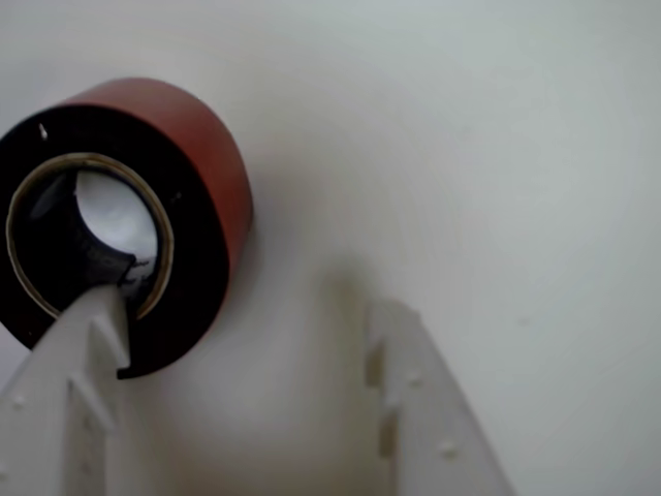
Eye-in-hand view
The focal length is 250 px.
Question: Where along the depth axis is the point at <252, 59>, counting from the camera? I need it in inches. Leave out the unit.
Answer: 3.9

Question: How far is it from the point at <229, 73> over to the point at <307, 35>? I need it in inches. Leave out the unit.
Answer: 1.3

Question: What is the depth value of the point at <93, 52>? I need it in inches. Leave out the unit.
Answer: 3.9

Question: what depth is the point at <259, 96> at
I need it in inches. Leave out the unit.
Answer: 4.0

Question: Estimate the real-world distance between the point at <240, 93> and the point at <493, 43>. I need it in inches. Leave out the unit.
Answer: 4.0

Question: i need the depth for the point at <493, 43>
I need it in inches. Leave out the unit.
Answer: 3.9

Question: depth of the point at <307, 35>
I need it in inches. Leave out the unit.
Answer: 3.9

